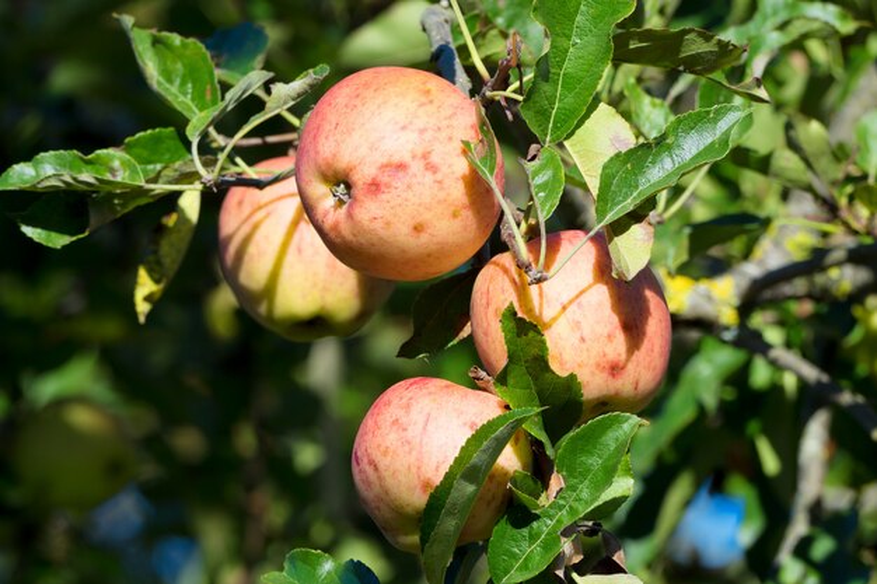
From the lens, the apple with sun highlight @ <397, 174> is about 62.7 centimeters away.
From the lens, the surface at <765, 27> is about 81.9 centimeters away.
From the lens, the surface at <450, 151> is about 62.7 centimeters away.
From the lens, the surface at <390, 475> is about 62.6 centimeters away.
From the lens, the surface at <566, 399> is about 61.4 centimeters away.
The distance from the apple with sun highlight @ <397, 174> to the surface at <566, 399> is 9.3 centimeters.
